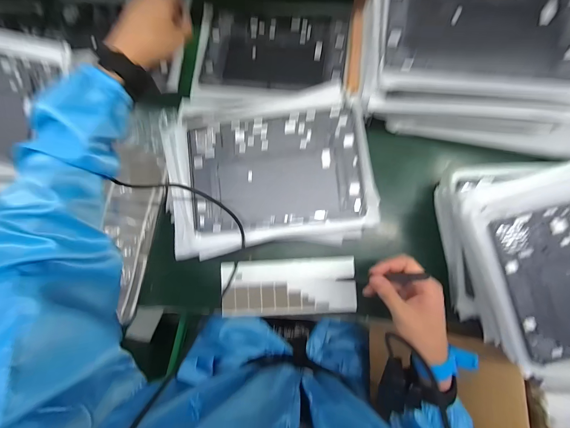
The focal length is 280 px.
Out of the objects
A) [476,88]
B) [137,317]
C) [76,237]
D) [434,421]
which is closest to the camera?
[76,237]

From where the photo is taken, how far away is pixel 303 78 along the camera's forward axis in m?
0.49

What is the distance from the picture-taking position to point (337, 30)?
1.642 ft

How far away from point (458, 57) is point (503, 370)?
0.43 m

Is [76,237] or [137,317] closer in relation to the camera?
[76,237]

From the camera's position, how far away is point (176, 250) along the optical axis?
1.364 ft

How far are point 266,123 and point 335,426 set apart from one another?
407 mm

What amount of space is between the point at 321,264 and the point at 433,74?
12.46 inches

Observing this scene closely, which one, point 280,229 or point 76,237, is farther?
point 280,229

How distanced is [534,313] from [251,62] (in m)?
0.56

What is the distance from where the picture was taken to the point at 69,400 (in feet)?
0.78

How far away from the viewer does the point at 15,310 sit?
0.22 metres

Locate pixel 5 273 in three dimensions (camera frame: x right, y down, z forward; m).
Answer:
(-0.250, 0.053, 0.247)

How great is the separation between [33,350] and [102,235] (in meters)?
0.14

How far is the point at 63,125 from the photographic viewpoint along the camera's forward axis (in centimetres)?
27.9

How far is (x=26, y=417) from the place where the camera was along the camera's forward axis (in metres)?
0.20

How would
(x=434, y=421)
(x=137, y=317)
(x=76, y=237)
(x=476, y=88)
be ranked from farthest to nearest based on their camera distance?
(x=137, y=317) → (x=476, y=88) → (x=434, y=421) → (x=76, y=237)

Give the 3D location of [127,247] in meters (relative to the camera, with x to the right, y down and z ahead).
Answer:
(-0.266, 0.057, 0.465)

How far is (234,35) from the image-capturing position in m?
0.51

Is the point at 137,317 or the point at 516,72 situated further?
the point at 137,317

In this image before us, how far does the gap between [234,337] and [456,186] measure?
50.4 cm

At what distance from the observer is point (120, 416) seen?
27.7 centimetres

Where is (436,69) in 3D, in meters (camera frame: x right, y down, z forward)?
(0.205, -0.196, 0.374)
